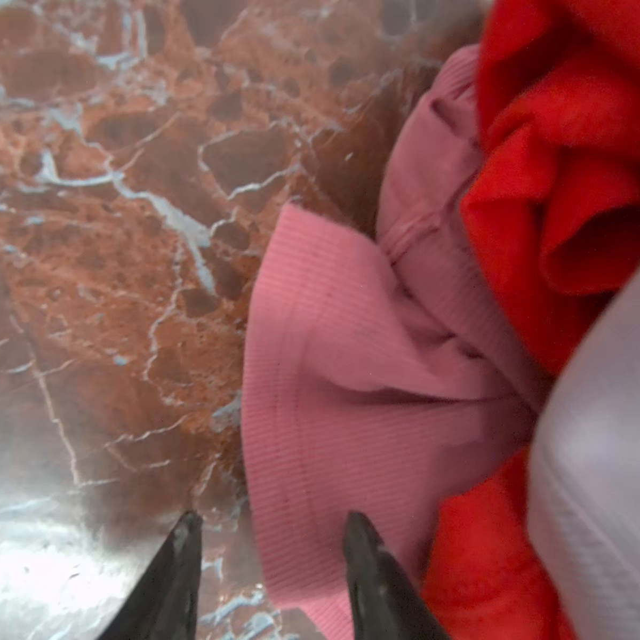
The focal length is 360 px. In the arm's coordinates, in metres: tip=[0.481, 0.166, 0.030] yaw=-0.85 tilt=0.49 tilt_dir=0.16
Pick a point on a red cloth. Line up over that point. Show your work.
Red cloth: at (490, 596)
Going straight down, the gripper lands at: (257, 512)
Offset right in the picture ≈ 0.045 m
Offset up in the picture ≈ -0.008 m
Picture right, in the arm's axes = (cos(yaw), sin(yaw)) = (cos(-0.85), sin(-0.85)) = (0.660, -0.751)
Picture up, in the arm's axes = (-sin(yaw), cos(yaw)) = (0.751, 0.660)
Move = offset right · picture right + offset up · picture up = 0.045 · (0.660, -0.751) + (-0.008) · (0.751, 0.660) = (0.024, -0.039) m
Target = tip + move = (0.481, 0.166) + (0.024, -0.039) = (0.505, 0.127) m
Length of the move = √(0.024² + (-0.039)²) = 0.046 m
Lined up before the move (within 0.02 m)? 0.046 ≥ 0.02, so no
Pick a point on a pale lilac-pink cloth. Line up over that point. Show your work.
Pale lilac-pink cloth: at (394, 383)
Going straight down, the gripper lands at: (257, 512)
Offset right in the picture ≈ 0.032 m
Offset up in the picture ≈ 0.036 m
Picture right, in the arm's axes = (cos(yaw), sin(yaw)) = (cos(-0.85), sin(-0.85)) = (0.660, -0.751)
Picture up, in the arm's axes = (-sin(yaw), cos(yaw)) = (0.751, 0.660)
Move = offset right · picture right + offset up · picture up = 0.032 · (0.660, -0.751) + 0.036 · (0.751, 0.660) = (0.048, 0.000) m
Target = tip + move = (0.481, 0.166) + (0.048, 0.000) = (0.529, 0.166) m
Length of the move = √(0.048² + 0.000²) = 0.048 m
Lined up before the move (within 0.02 m)? 0.048 ≥ 0.02, so no
